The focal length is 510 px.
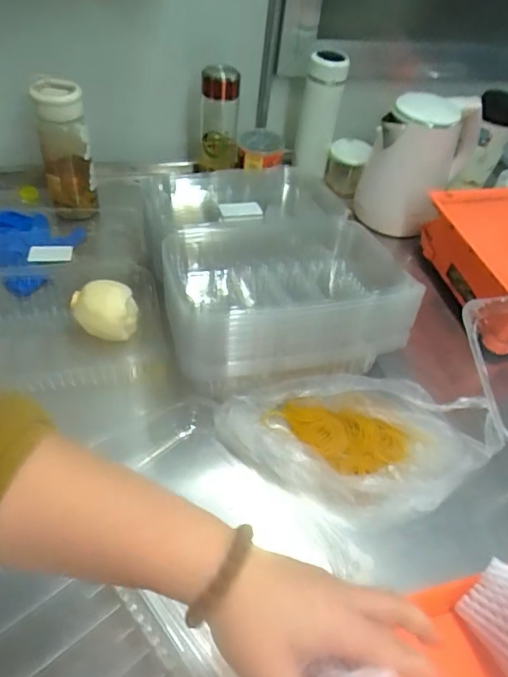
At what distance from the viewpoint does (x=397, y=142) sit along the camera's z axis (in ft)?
2.578

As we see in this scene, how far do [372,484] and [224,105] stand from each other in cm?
64.0

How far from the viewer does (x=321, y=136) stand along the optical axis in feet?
3.003

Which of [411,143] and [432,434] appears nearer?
[432,434]

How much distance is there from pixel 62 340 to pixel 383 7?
0.809m

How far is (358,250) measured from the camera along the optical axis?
27.19 inches

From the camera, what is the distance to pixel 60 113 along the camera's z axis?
731 millimetres

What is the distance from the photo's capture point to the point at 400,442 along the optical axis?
2.006ft

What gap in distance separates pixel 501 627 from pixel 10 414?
1.171ft

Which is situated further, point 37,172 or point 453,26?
point 453,26

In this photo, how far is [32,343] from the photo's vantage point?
709 mm

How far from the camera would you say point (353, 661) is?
287 millimetres

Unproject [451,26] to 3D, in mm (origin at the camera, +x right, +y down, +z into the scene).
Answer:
(393, -620, 1014)

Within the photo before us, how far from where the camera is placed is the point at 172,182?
0.755m

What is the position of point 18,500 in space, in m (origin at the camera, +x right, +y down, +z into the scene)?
(-0.134, 0.092, 0.290)

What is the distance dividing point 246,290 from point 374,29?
0.633m

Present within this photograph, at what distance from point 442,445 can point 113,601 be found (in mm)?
394

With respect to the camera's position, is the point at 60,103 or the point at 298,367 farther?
the point at 60,103

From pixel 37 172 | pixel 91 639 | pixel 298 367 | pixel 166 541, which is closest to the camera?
pixel 166 541

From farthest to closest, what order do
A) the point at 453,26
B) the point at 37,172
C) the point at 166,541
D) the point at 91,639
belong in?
1. the point at 453,26
2. the point at 37,172
3. the point at 91,639
4. the point at 166,541

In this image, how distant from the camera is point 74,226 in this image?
0.840 metres

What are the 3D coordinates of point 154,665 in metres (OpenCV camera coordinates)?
(-0.087, 0.287, 0.448)

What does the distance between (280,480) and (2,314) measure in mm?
430
